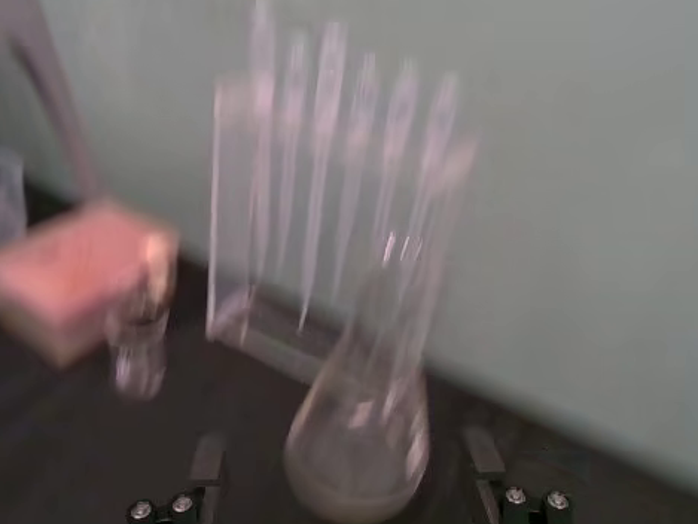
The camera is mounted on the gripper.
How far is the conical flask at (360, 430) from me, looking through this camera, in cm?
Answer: The picture puts the conical flask at (360, 430) at a depth of 37.6 cm.
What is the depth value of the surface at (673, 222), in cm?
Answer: Relative to the camera, the surface at (673, 222) sits at a depth of 58.4 cm.
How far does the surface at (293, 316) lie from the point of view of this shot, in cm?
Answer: From the viewpoint of this photo, the surface at (293, 316) is 46.7 cm away.
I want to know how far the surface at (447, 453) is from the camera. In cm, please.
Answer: The surface at (447, 453) is at a depth of 38.4 cm.
